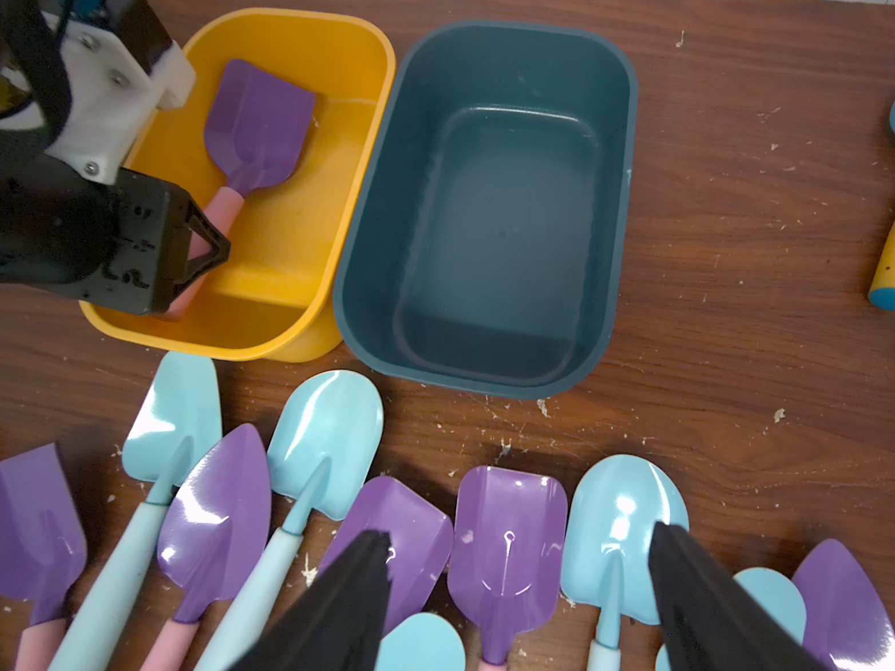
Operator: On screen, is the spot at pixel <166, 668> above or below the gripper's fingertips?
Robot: below
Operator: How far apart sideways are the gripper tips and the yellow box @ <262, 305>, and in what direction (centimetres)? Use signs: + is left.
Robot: 20.0
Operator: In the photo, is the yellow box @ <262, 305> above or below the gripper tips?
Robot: above
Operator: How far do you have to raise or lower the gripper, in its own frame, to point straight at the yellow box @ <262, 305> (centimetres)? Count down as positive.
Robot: 3.2
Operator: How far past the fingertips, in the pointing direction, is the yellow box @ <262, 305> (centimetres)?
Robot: 22.1
